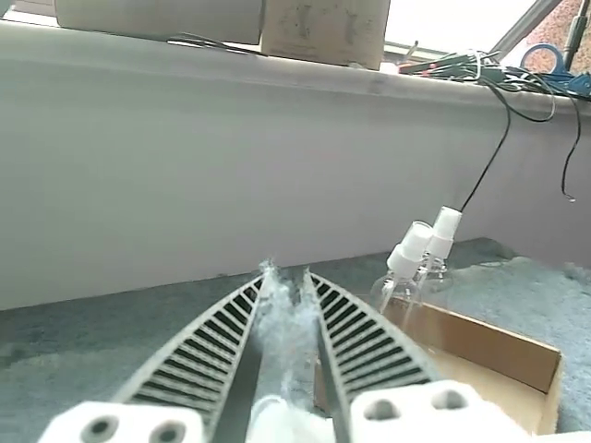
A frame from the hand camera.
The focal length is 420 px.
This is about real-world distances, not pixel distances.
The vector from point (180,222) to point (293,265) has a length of 0.180 meters.
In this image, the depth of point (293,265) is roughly 0.596 meters.
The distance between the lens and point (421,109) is 0.644 meters.
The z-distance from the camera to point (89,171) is 0.424 meters.
